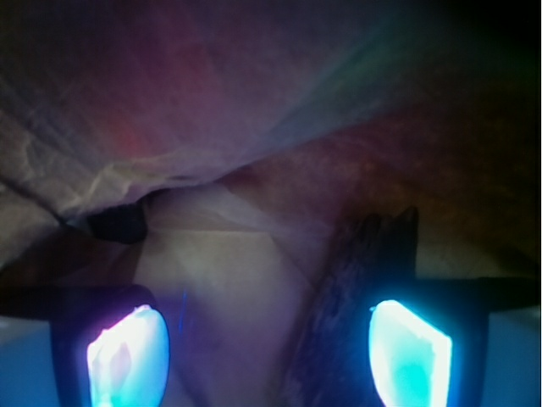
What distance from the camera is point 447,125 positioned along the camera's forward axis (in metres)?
0.09

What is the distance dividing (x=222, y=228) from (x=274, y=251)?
0.02 m

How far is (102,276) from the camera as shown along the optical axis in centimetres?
8.5

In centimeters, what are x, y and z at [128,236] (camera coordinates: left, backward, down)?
(4.0, -8.5, 0.9)

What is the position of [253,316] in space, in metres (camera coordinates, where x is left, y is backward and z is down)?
(0.001, -0.081, 0.032)

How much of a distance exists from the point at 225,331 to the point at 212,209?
36mm

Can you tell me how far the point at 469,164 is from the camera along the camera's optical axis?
0.283 feet

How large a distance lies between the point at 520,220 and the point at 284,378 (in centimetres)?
9.3

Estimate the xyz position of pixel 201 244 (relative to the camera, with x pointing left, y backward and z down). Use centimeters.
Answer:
(1.8, -8.8, 1.2)

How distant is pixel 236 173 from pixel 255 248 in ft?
0.08

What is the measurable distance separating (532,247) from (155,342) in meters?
0.12

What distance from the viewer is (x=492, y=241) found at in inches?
3.44

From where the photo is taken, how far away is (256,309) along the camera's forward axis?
8.2cm

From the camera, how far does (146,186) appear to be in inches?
3.24

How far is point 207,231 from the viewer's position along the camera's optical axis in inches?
3.51

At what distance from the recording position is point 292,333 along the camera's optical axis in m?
0.08

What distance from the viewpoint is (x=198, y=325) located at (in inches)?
3.17
